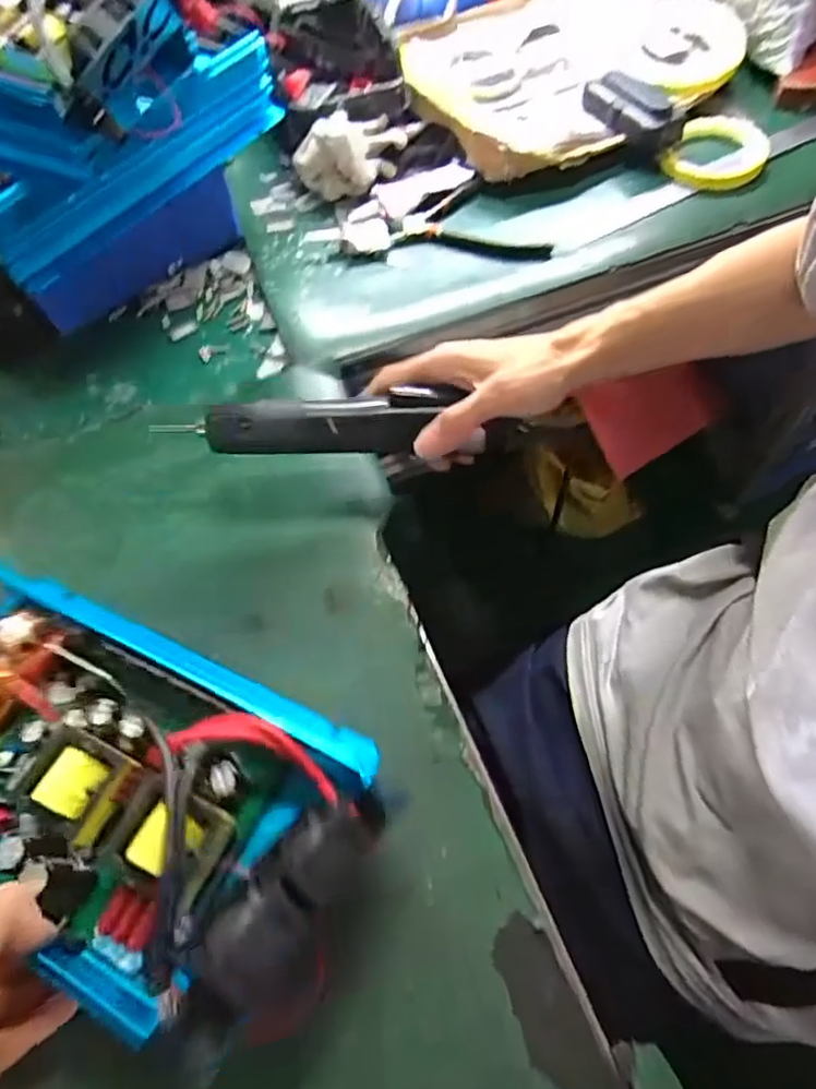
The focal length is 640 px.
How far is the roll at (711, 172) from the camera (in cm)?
59.6
